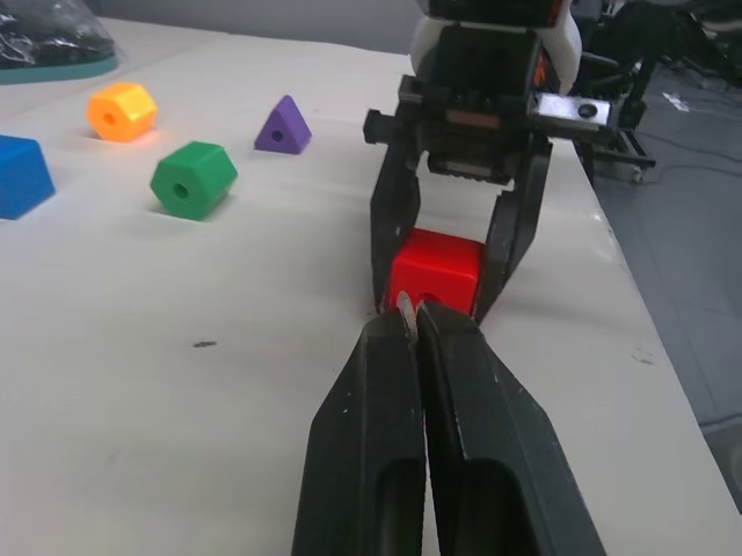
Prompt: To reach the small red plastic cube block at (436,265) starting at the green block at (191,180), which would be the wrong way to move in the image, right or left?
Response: left

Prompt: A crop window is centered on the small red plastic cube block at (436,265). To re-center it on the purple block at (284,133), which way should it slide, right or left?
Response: left

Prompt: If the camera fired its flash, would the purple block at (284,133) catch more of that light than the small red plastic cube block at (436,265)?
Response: no

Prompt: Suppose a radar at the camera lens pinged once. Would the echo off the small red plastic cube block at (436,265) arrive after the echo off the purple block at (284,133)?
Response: no

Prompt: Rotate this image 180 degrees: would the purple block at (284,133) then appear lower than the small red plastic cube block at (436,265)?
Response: yes

